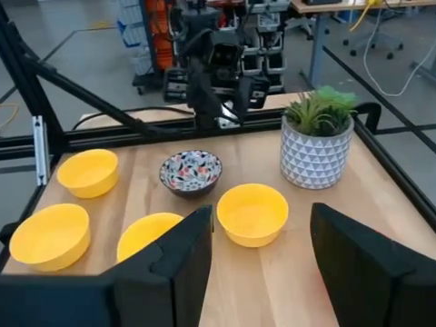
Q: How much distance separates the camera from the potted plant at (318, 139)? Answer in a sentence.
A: It's about 49.5 cm away.
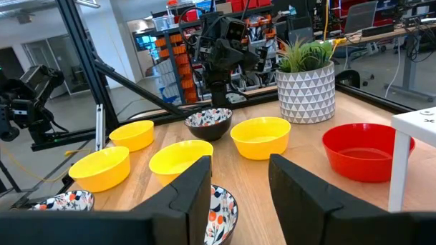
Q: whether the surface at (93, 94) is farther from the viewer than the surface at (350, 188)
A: yep
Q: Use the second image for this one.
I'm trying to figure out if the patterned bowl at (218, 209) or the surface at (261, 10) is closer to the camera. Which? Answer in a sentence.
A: I'd say the patterned bowl at (218, 209).
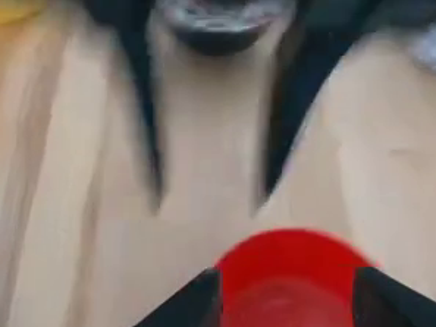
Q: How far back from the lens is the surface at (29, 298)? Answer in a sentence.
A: The surface at (29, 298) sits about 30.4 cm away.
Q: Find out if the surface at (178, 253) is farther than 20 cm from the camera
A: yep
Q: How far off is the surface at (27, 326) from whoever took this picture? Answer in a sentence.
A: I'd estimate 29.3 cm.
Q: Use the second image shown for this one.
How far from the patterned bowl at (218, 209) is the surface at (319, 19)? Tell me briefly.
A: About 339.7 cm apart.
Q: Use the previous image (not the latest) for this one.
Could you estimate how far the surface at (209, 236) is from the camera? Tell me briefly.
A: About 29.2 cm.
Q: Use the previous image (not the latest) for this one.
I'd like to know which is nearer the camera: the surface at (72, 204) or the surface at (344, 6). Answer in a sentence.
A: That would be the surface at (72, 204).
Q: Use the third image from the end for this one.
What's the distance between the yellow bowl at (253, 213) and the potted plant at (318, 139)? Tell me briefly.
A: Best guess: 17.4 cm.
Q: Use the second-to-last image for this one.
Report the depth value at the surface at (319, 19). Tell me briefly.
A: 305.3 cm, roughly.
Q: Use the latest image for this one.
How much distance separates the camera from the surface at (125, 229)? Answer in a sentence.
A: That's 33.7 cm.
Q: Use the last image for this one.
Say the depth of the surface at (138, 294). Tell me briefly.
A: About 30.9 cm.
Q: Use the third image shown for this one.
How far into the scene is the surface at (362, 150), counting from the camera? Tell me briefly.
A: Close to 39.3 cm.
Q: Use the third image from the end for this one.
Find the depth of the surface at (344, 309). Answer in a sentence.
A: It's 7.9 cm away.
